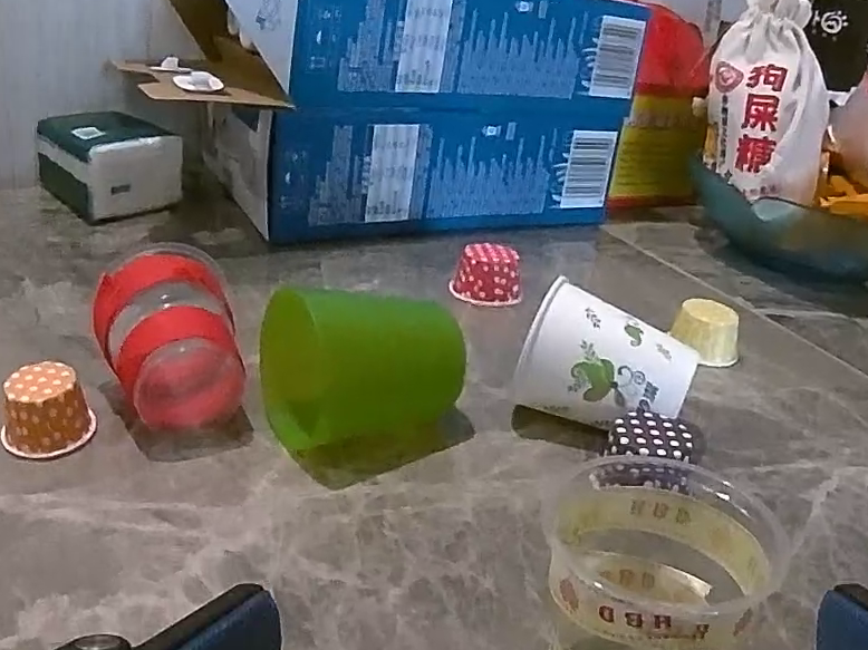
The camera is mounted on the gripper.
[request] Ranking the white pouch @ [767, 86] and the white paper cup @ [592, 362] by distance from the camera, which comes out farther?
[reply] white pouch
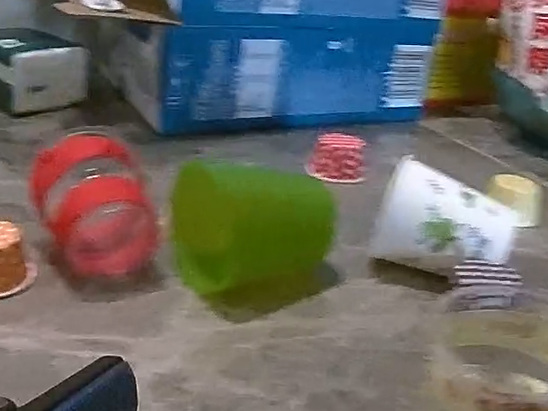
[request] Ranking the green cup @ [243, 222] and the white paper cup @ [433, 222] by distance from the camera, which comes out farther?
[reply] white paper cup
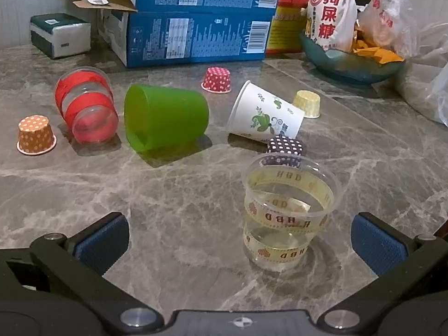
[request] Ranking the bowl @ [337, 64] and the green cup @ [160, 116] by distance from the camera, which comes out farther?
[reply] bowl
